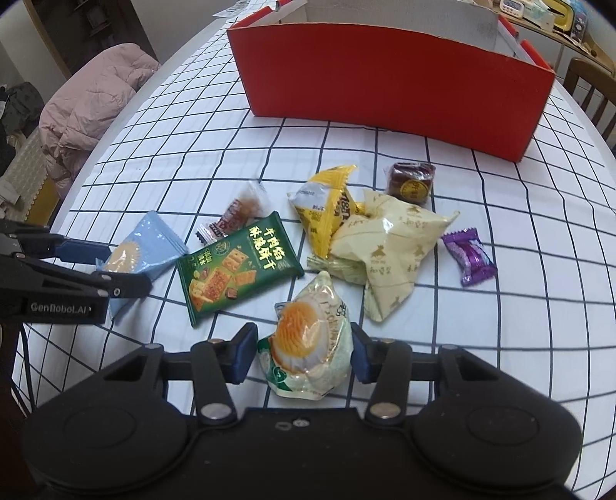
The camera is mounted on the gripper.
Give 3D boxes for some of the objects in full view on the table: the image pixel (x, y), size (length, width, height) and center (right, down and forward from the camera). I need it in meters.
- beige snack packet: [394, 236]; [0.075, 0.058, 0.040]; [0.047, -0.001, 0.173] m
- yellow snack packet: [322, 204]; [0.046, 0.042, 0.045]; [0.015, -0.023, 0.186] m
- clear wrapped brown candy: [251, 204]; [0.061, 0.026, 0.019]; [-0.056, -0.024, 0.212] m

